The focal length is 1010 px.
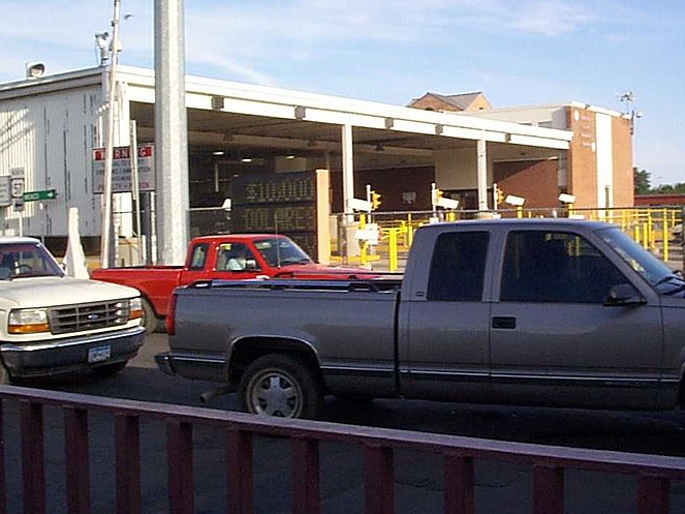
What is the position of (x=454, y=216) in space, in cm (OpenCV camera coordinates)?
(329, -119, 2972)

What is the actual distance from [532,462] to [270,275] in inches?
491

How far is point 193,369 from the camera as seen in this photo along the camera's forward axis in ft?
30.0

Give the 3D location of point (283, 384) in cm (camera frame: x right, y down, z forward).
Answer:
(-51, 110, 879)

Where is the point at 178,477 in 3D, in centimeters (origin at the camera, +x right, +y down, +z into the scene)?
(-59, 80, 367)

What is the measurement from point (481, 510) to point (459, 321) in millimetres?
3003

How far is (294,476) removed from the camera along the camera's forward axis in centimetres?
336

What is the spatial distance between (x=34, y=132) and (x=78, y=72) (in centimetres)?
312

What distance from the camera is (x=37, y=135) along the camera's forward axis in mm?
31120

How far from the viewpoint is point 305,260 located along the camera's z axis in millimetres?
16131

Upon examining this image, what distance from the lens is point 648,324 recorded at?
7608 millimetres

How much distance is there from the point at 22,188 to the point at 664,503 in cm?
3093

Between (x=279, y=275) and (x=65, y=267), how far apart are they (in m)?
8.98

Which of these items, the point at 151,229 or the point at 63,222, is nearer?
the point at 151,229

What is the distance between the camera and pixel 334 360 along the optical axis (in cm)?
852

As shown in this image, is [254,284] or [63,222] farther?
[63,222]

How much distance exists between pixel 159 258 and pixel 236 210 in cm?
462

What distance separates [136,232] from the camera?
27.0m

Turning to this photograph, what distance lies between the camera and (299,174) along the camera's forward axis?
26.2 m

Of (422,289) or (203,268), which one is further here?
(203,268)

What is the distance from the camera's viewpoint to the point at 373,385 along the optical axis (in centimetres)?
847

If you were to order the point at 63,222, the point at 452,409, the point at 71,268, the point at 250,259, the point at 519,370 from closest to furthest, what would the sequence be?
the point at 519,370 < the point at 452,409 < the point at 250,259 < the point at 71,268 < the point at 63,222

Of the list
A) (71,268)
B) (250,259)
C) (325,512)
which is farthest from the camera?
(71,268)
